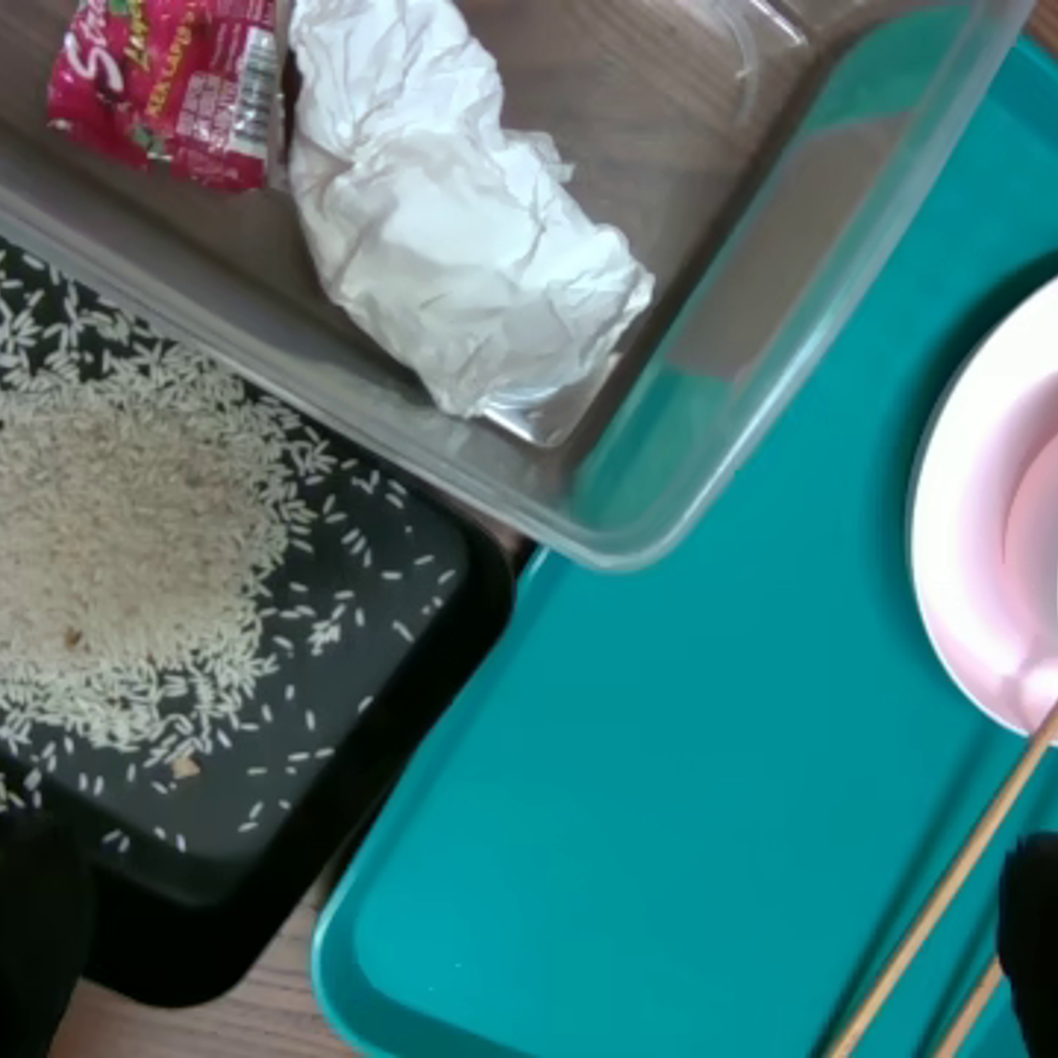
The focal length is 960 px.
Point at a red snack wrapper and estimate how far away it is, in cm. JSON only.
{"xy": [166, 77], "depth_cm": 25.8}
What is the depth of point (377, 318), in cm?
26.6
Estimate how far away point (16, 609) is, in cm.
29.8
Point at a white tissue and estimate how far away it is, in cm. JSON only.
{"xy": [498, 289], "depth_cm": 25.9}
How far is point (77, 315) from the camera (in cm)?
28.2
